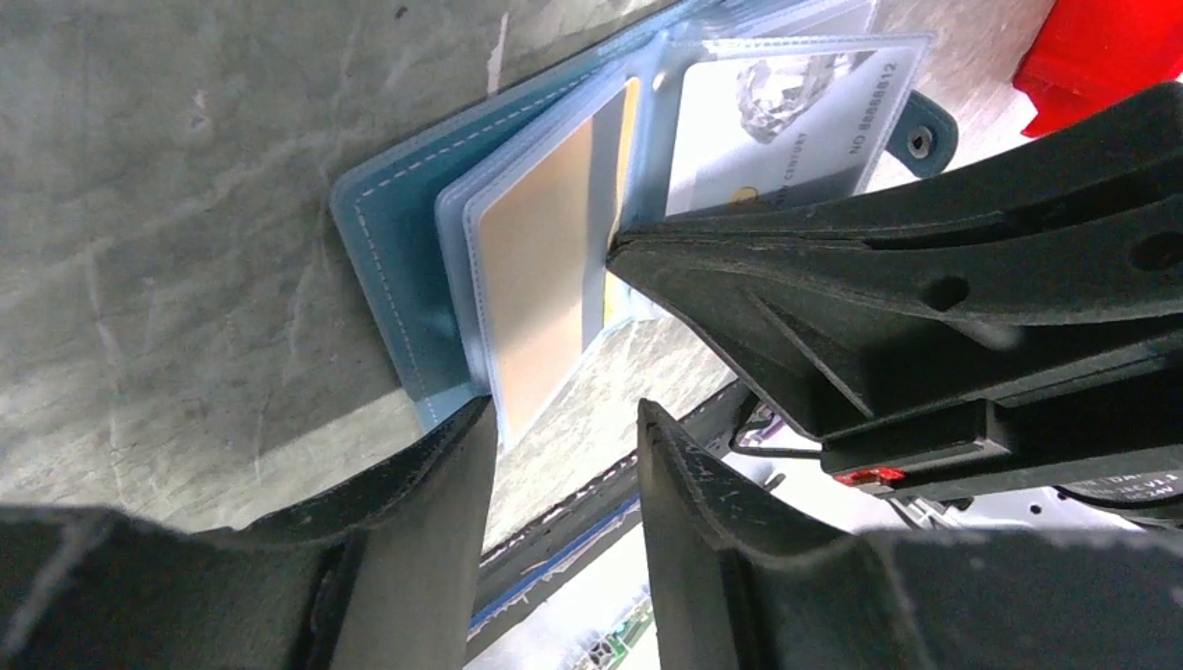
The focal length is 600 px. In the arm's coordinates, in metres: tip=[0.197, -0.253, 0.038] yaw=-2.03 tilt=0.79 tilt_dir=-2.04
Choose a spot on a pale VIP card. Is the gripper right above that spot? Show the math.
Pale VIP card: pixel (786, 117)
Spot straight below the gripper: (522, 371)
Error right in the image ≈ 0.074 m
Error up in the image ≈ 0.049 m
Image right, in the arm's axes = (cos(yaw), sin(yaw)) = (cos(-2.03), sin(-2.03)) = (-0.443, -0.896)
Image up, in the arm's axes = (-sin(yaw), cos(yaw)) = (0.896, -0.443)
Move = error right · image right + error up · image up = 0.074 · (-0.443, -0.896) + 0.049 · (0.896, -0.443) = (0.011, -0.088) m
Goal = tip + move = (0.197, -0.253) + (0.011, -0.088) = (0.208, -0.341) m
Length of the move = √(0.011² + (-0.088)²) = 0.089 m
Lined up (within 0.02 m)? 0.089 ≥ 0.02, so no
